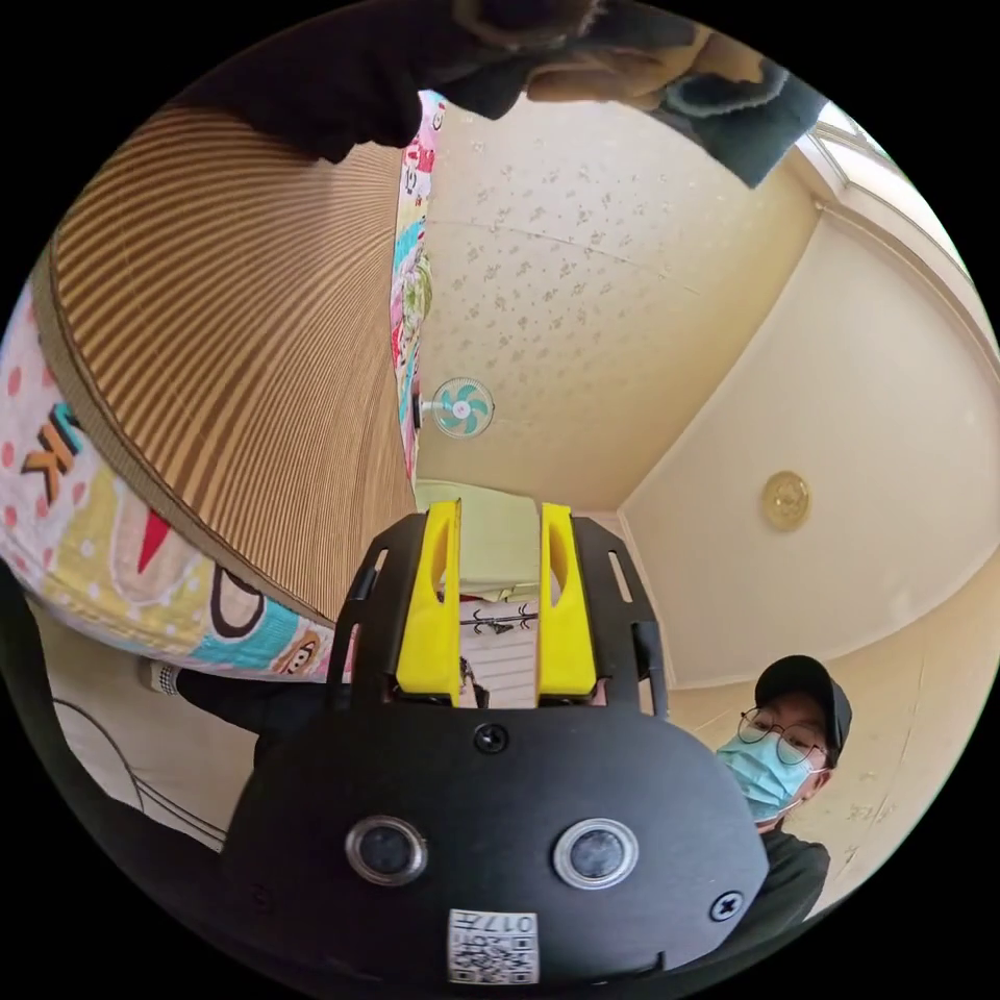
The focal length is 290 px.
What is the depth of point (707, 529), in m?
2.298
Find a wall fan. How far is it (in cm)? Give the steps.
Pixel: (464, 407)
Opposite edges: (440, 385), (477, 435)
Apparent size = √((477 − 440)² + (435 − 385)²) = 62 px
Real size ≈ 38.7 cm
Distance from the camera = focal length × real size / apparent size = 290 × 38.7 / 62 = 181.0 cm
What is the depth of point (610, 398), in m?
2.136
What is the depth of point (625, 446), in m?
2.586
